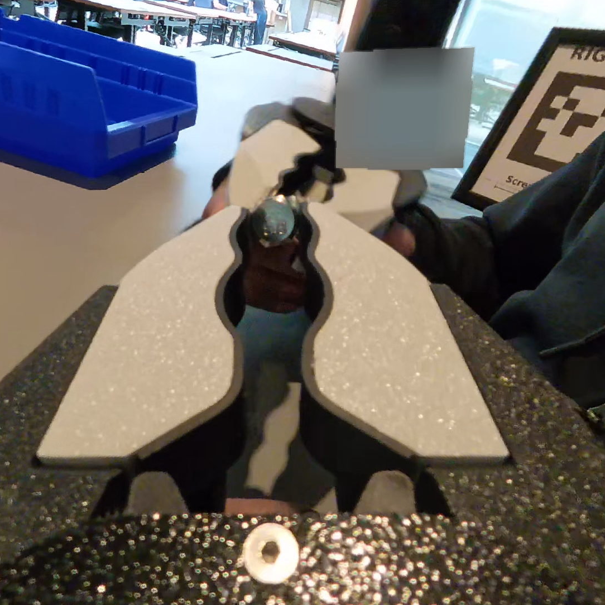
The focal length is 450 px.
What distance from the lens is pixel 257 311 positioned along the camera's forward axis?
0.997 ft

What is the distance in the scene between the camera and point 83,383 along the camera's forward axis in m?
0.074

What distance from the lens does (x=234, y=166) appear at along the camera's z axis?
0.165 metres

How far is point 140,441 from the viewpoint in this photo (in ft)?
0.219

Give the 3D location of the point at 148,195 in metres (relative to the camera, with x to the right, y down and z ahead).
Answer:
(-0.148, -0.104, 0.409)

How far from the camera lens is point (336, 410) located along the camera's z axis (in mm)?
73

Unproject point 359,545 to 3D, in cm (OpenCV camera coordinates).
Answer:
(0.6, 2.7, 5.5)

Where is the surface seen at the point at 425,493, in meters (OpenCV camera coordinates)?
(0.017, 0.026, 0.067)

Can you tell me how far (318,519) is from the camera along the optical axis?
0.058m

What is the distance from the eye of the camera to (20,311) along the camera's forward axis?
0.796 ft

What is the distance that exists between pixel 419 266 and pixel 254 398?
0.514ft

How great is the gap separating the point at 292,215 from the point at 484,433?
3.05 inches

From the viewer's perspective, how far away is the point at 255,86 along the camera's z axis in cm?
114.4

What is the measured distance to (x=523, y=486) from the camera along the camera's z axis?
67 mm
